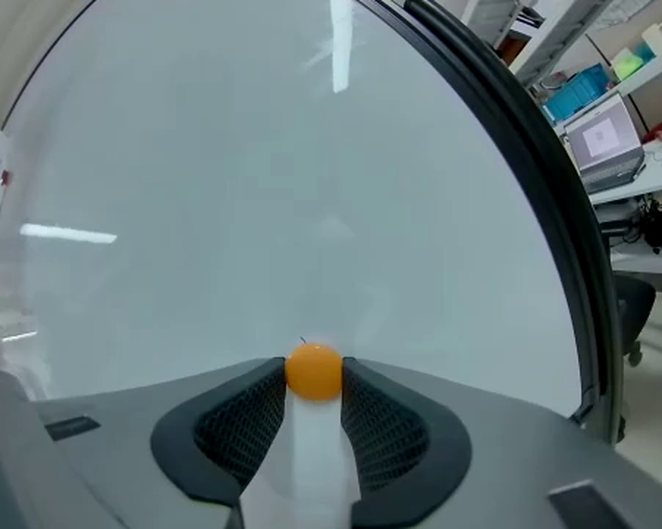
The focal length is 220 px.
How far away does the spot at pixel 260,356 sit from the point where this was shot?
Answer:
4.7 inches.
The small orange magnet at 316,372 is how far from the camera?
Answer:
4.4 inches.
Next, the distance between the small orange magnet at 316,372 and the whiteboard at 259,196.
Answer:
3.9 inches.
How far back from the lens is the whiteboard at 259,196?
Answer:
4.5 inches.
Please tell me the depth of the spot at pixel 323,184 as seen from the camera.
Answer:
4.4 inches.
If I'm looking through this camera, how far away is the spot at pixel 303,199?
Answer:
4.5 inches.
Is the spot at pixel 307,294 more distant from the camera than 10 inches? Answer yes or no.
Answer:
No.
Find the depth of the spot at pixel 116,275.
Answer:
4.9 inches.
